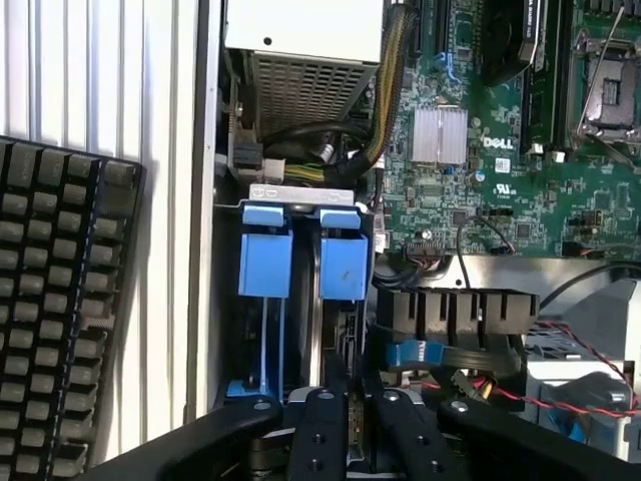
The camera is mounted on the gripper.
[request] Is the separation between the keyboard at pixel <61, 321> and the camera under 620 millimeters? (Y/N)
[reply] Y
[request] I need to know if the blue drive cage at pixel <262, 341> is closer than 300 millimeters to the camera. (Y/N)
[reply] Y
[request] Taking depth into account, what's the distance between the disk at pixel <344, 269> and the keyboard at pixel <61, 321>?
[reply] about 228 millimeters
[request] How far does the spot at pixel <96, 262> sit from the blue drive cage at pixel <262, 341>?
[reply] about 157 millimeters
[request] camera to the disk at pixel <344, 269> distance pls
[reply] about 171 millimeters
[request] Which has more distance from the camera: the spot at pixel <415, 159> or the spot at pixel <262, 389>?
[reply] the spot at pixel <415, 159>
